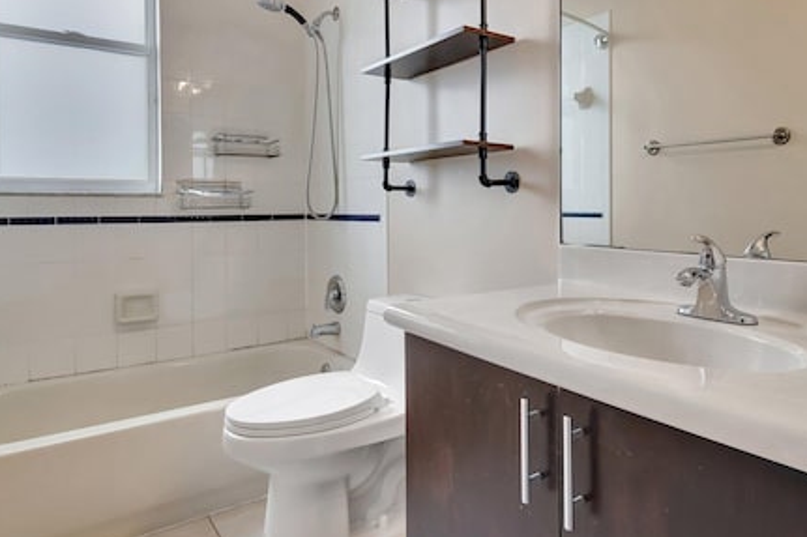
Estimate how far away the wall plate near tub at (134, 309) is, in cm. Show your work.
Edges: (114, 309), (159, 309)
True span ≈ 18.6 cm
Apparent span = 159 − 114 = 45 px
Focal length ≈ 550 px
Depth = focal length × true span ÷ apparent span = 550 × 18.6 ÷ 45 = 227.3 cm
